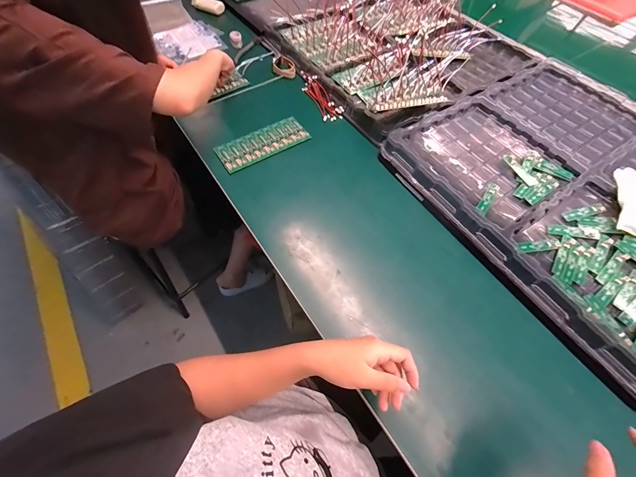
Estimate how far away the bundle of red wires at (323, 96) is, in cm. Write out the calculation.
Endpoints: (301, 70), (337, 120)
True size ≈ 14.9 cm
Apparent size = √((337 - 301)² + (120 - 70)²) = 62 px
Focal length ≈ 290 px
Distance = focal length · true size / apparent size = 290 · 14.9 / 62 = 69.7 cm
